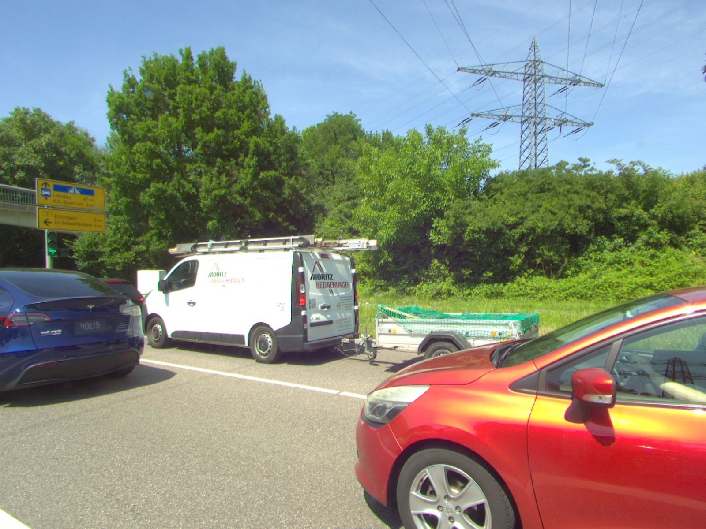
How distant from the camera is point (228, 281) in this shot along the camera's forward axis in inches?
319

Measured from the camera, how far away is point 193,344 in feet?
31.7

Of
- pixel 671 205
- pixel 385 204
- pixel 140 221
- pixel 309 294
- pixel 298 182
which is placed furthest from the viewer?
pixel 140 221

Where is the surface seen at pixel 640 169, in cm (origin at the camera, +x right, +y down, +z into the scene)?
(1155, -366, 1715)

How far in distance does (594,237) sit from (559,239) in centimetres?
239

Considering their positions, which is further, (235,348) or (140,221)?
(140,221)

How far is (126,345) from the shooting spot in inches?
230

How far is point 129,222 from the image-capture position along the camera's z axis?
28.5 m

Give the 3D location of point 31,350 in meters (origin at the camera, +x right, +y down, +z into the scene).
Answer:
(-3.63, 0.94, 5.00)

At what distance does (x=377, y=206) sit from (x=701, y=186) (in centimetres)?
1433

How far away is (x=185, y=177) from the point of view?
96.0ft

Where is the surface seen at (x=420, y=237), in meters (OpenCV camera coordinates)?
(3.09, -1.16, 19.72)

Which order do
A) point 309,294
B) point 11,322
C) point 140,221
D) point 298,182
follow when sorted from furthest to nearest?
point 140,221, point 298,182, point 309,294, point 11,322

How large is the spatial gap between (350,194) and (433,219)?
9823 mm

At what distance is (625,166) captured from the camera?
56.4 feet

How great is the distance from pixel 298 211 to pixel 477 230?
39.3 ft

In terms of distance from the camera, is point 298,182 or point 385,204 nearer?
point 385,204

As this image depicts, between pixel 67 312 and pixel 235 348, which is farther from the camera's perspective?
pixel 235 348

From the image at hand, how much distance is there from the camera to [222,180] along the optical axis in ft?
74.7

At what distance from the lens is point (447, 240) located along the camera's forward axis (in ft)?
60.1

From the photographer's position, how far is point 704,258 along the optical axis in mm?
15836

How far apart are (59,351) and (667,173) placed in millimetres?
20364

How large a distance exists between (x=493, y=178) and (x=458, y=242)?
4.15m
